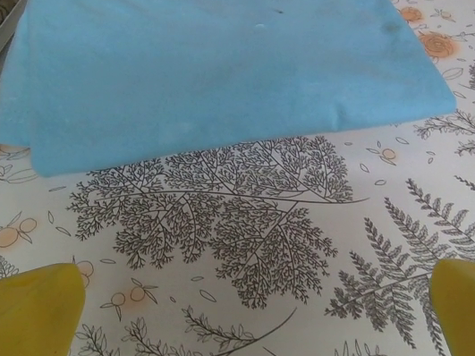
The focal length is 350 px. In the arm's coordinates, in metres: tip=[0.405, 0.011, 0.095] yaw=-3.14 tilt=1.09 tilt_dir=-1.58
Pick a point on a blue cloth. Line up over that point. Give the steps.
Blue cloth: pixel (157, 46)
Where the gripper would land: (251, 328)
Error right in the image ≈ -0.055 m
Error up in the image ≈ 0.143 m
Image right, in the arm's axes = (cos(yaw), sin(yaw)) = (cos(-3.14), sin(-3.14)) = (-1.000, -0.002)
Image up, in the arm's axes = (-sin(yaw), cos(yaw)) = (0.002, -1.000)
Move = error right · image right + error up · image up = -0.055 · (-1.000, -0.002) + 0.143 · (0.002, -1.000) = (0.055, -0.143) m
Goal = tip + move = (0.405, 0.011) + (0.055, -0.143) = (0.460, -0.132) m
Length of the move = √(0.055² + (-0.143)²) = 0.153 m
Lined up to begin with (within 0.02 m)? 0.153 ≥ 0.02, so no
